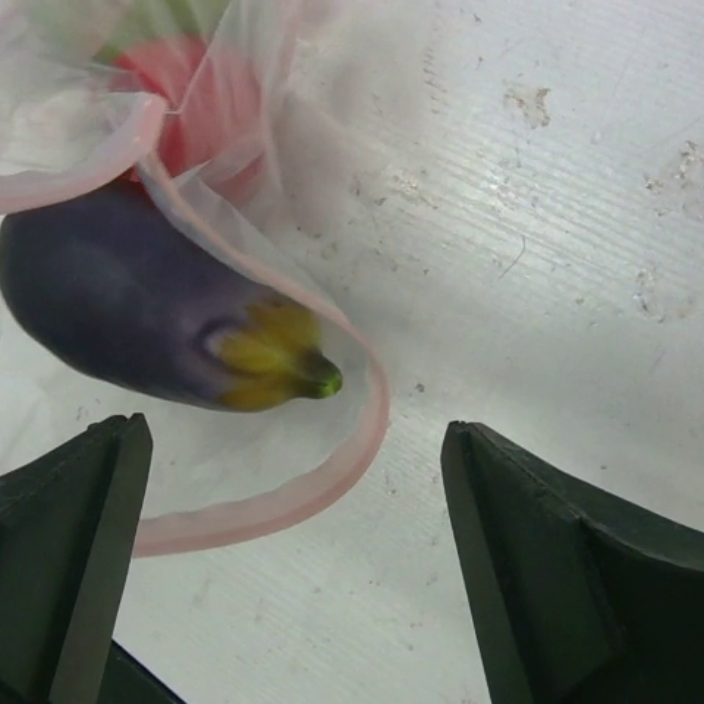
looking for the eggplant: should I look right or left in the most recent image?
Left
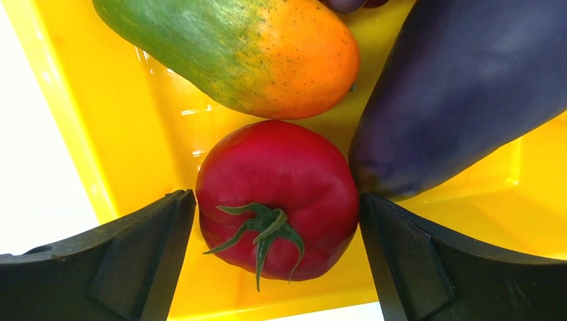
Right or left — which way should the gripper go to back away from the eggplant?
Left
